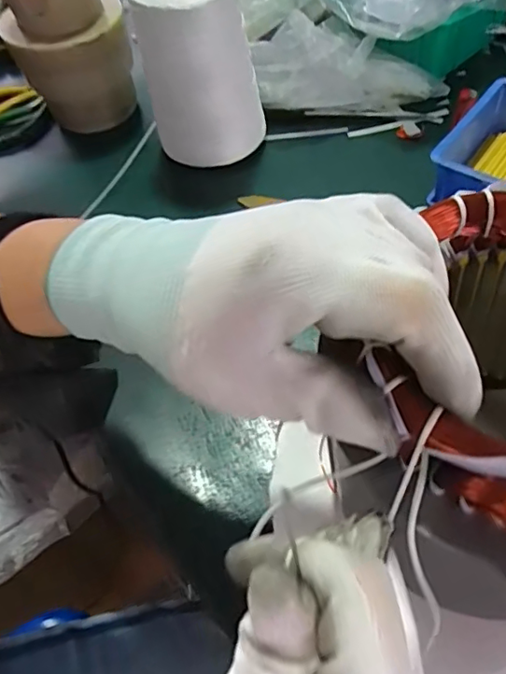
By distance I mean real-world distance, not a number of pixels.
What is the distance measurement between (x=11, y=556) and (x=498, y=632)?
542 mm

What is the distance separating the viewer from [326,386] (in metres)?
0.185

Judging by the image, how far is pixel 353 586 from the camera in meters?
0.155

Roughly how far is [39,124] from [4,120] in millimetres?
43

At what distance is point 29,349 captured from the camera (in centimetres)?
26.7

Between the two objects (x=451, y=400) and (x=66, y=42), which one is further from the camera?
(x=66, y=42)

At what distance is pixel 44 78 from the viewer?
1.719 feet

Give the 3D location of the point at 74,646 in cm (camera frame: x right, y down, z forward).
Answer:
(-14.3, 25.0, 48.9)

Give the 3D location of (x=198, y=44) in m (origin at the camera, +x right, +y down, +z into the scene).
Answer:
(-0.044, -0.240, 0.432)

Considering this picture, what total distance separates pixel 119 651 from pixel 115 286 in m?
0.395

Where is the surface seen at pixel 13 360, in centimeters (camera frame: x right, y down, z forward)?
(-11.0, 0.9, 26.9)

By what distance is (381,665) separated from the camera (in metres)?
0.150

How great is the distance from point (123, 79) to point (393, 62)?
28.5cm

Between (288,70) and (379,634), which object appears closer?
(379,634)

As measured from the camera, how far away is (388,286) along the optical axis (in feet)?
0.516

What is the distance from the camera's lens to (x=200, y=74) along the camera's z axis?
462 mm

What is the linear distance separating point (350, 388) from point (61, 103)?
1.641 ft

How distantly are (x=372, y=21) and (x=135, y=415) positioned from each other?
42.9 centimetres

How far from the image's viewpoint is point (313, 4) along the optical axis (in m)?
0.555

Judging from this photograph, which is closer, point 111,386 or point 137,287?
point 137,287

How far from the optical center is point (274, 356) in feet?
0.613

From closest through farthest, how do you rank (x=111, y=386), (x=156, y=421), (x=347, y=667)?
(x=347, y=667) < (x=111, y=386) < (x=156, y=421)

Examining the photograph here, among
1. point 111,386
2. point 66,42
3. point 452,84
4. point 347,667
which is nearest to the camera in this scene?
point 347,667
